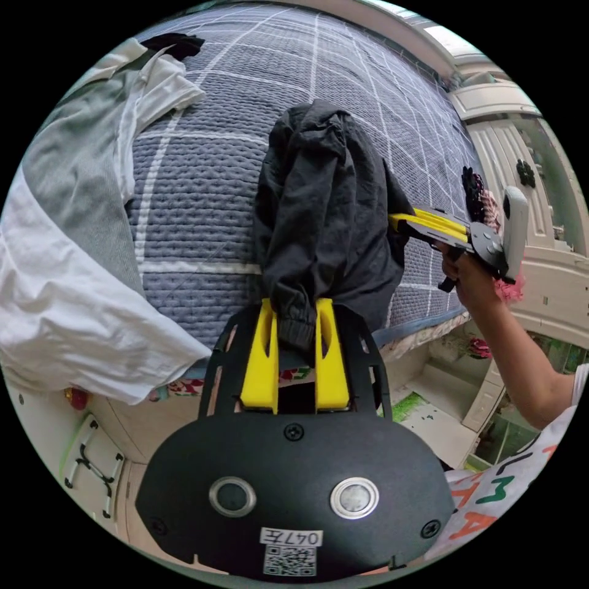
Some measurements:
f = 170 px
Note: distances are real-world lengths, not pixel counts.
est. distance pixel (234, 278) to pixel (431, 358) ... 2250 millimeters
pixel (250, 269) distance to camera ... 177 millimeters
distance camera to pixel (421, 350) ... 1466 millimeters
